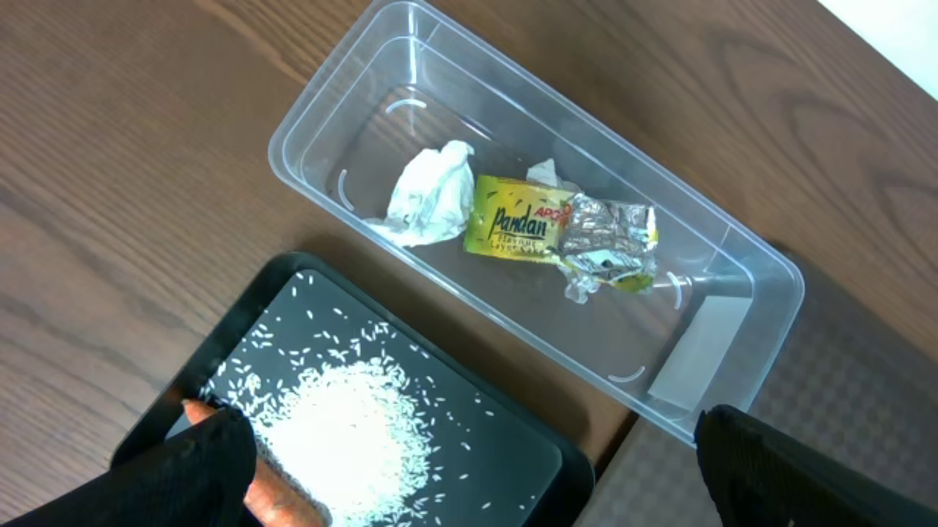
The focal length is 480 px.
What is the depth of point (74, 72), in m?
0.34
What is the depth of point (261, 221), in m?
0.35
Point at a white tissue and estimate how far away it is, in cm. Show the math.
Pixel: (431, 196)
Edge pixels: (402, 173), (467, 221)
Size in the image = √((467 - 402)² + (221 - 173)²) = 81 px
True size ≈ 5.6 cm
Distance = focal length · true size / size in the image = 480 · 5.6 / 81 = 33.2 cm
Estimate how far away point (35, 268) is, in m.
0.32
